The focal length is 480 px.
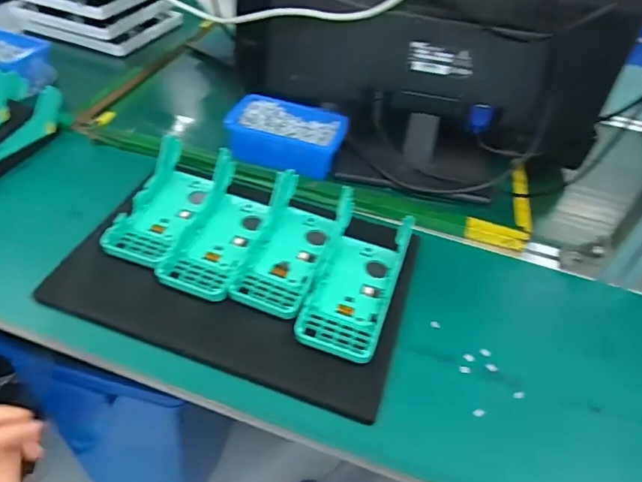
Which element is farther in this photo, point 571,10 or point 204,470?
point 204,470

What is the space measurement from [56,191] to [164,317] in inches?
8.78

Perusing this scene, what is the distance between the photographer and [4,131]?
58.3cm

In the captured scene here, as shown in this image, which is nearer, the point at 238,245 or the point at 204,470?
the point at 238,245

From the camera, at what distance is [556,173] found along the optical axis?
0.76m

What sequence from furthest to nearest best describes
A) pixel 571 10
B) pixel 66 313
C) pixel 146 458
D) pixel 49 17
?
pixel 146 458 > pixel 49 17 > pixel 571 10 > pixel 66 313

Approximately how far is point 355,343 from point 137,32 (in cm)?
72.3

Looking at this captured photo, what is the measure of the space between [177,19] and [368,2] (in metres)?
0.52

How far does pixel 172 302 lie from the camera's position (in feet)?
1.60

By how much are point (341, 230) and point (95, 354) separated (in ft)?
0.97

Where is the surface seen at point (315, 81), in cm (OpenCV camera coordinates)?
(-0.8, -21.5, 65.0)

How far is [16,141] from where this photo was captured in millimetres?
599

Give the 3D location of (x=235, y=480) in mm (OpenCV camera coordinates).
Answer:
(-180, 504, 1001)

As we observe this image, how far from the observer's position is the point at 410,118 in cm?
63.3

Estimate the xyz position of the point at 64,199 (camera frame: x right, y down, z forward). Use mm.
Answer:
(-308, -50, 561)

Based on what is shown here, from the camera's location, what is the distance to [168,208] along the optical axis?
0.55 meters

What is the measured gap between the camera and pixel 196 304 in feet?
1.59

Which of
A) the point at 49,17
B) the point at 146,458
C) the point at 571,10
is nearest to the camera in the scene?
the point at 571,10

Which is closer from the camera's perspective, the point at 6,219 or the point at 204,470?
the point at 6,219

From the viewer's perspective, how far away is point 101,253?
48.8 cm

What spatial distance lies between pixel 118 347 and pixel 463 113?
0.51 metres

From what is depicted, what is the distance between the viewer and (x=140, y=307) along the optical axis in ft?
1.60

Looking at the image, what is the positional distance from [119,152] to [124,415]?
622mm
